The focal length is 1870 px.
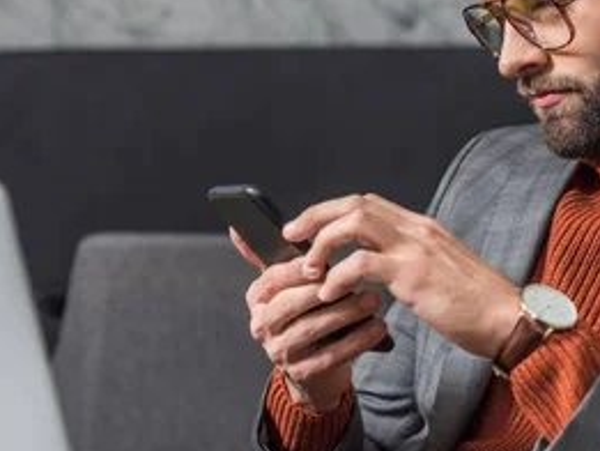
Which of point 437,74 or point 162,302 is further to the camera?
point 437,74

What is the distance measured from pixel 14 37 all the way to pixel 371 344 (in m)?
2.17

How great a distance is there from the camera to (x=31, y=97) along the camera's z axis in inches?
124

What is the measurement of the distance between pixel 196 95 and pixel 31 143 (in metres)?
0.29

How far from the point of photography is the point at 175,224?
3.09 meters

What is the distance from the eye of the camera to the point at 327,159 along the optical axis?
10.1 ft

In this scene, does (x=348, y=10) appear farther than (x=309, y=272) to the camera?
Yes

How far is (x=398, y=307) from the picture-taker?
185 centimetres

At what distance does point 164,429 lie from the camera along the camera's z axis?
2.60 meters

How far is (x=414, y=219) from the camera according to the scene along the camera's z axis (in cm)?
137

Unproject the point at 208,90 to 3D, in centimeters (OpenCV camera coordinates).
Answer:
(-15, -22, 310)

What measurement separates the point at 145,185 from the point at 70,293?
1.55 ft

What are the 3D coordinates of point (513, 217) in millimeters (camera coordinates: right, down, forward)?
(201, -8, 1758)

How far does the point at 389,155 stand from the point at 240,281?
1.91ft

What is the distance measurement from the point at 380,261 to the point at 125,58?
184 cm

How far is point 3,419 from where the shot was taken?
1.12 meters

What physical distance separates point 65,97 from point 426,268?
1857 mm

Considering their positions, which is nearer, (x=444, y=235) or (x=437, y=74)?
(x=444, y=235)

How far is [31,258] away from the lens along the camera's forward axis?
10.2ft

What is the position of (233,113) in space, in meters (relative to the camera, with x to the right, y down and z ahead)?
(-0.11, -0.18, 3.10)

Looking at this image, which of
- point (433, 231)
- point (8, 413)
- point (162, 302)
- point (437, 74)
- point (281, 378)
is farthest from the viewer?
point (437, 74)

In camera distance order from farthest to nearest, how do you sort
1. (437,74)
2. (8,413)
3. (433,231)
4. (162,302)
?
1. (437,74)
2. (162,302)
3. (433,231)
4. (8,413)

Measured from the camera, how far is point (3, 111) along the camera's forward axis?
3147 mm
